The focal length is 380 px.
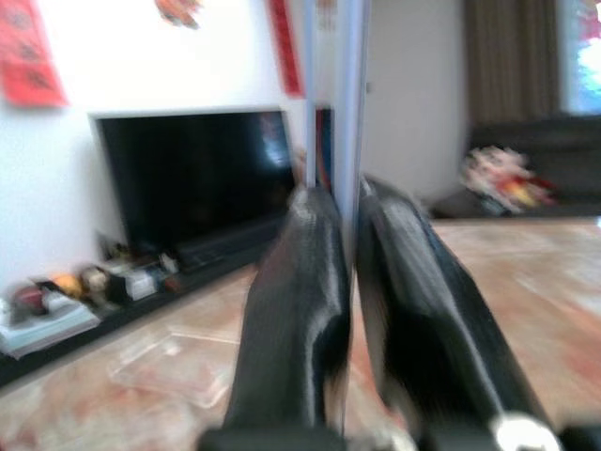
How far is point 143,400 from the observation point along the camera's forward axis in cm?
37.7

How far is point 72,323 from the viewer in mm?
1085

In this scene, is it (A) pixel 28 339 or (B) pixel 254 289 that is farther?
(A) pixel 28 339

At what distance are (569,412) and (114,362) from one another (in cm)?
47.6

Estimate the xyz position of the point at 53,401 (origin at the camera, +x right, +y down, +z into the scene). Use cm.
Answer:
(-26.7, 19.8, 41.1)

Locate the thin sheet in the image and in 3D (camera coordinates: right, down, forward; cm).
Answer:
(344,93), at (0.9, -2.6, 7.5)

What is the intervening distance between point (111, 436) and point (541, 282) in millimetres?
496

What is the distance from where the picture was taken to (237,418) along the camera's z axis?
2.38 inches

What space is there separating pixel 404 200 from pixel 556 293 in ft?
1.486

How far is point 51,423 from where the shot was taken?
14.65 inches

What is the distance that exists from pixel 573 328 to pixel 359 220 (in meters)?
0.388

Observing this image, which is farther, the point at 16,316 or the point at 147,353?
the point at 16,316

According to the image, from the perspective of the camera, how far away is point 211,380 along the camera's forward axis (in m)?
0.389

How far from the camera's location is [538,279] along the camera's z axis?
0.468 m

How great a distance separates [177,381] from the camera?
1.309ft

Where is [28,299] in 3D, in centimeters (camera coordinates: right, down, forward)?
(-80.4, 23.4, 112.3)

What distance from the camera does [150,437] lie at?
0.321 meters

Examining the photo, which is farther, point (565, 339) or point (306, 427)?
point (565, 339)
